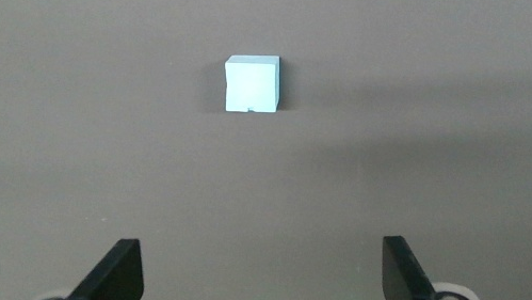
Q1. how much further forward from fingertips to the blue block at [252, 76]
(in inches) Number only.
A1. 13.0

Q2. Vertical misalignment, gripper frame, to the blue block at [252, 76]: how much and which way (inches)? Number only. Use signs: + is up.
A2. 2.8

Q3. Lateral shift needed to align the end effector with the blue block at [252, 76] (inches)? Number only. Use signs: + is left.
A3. 1.4

